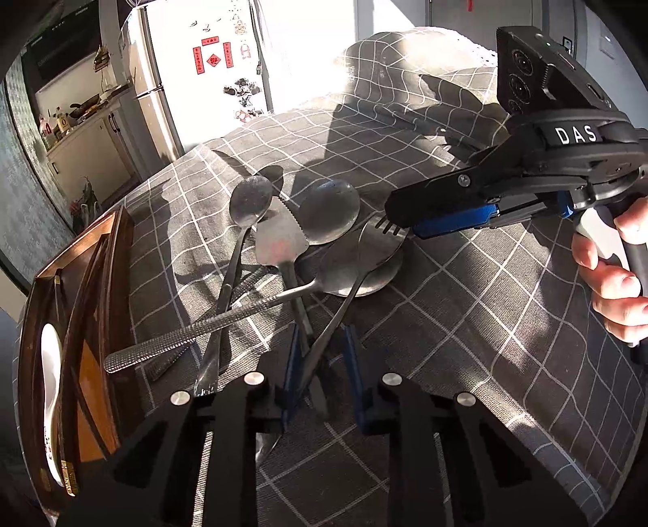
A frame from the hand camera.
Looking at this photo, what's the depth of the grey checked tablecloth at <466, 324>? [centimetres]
12.7 centimetres.
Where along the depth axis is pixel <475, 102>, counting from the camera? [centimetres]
20.4 centimetres.
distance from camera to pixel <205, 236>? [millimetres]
188 millimetres.
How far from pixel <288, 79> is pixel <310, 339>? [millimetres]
946 millimetres.
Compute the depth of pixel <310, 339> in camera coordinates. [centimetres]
13.0 centimetres.
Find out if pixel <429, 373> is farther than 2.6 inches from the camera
Yep.
